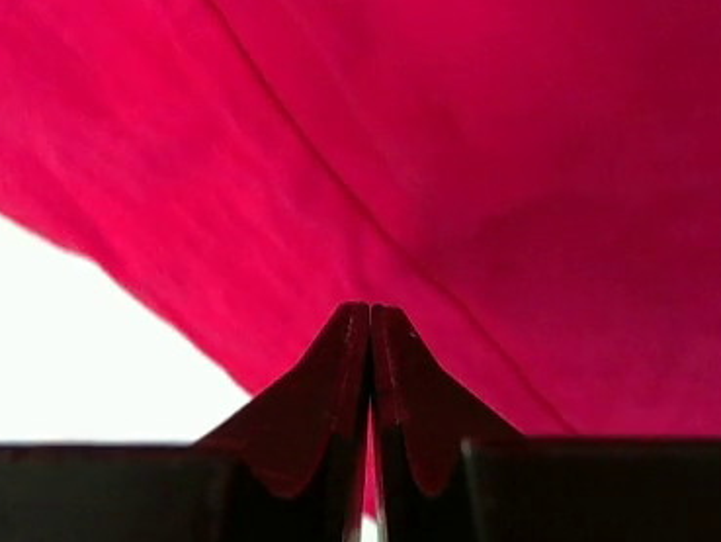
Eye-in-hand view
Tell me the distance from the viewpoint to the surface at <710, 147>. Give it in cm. About 13.7 centimetres from the camera.
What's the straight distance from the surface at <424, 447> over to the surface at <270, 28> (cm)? My estimate is 8.9 centimetres.
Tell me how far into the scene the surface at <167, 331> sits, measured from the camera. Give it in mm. It's about 207 millimetres away.
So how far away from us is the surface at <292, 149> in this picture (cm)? Close to 15.6 centimetres.
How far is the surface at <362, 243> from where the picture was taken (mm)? Close to 167 millimetres.
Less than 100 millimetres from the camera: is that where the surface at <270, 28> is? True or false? False.
